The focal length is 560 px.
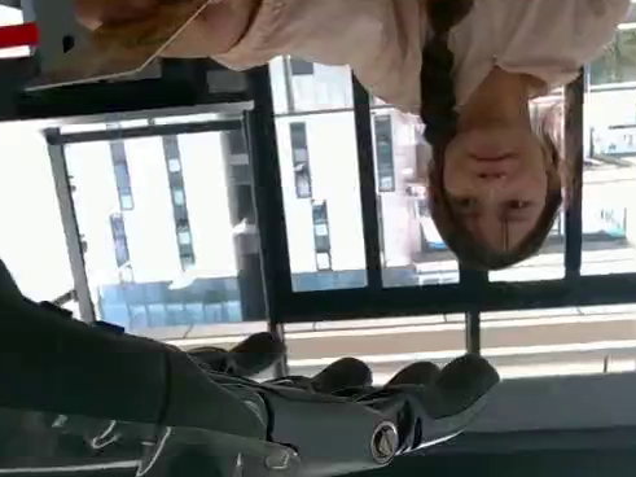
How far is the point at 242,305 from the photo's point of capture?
3.720 meters

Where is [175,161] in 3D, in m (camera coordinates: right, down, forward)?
(-0.889, -0.485, 3.553)

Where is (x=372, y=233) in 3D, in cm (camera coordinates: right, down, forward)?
(33.9, -2.9, 344.8)

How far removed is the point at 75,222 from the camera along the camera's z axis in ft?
11.709

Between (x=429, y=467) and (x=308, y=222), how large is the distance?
158.4cm

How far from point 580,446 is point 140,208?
295.7 cm

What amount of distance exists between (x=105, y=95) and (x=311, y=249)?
2.593 m

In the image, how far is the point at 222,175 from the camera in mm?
3544

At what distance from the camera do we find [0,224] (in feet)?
9.592

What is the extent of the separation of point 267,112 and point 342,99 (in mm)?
461

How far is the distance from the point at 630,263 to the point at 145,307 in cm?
305.4

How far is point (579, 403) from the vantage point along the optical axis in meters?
3.130

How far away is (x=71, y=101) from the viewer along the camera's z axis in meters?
0.970

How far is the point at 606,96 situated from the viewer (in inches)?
120.73

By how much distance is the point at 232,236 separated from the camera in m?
3.621

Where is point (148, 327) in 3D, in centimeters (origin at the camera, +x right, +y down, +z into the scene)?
(-113.3, 59.4, 381.9)

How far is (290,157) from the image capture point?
11.310ft

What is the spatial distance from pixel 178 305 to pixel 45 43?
2.937m
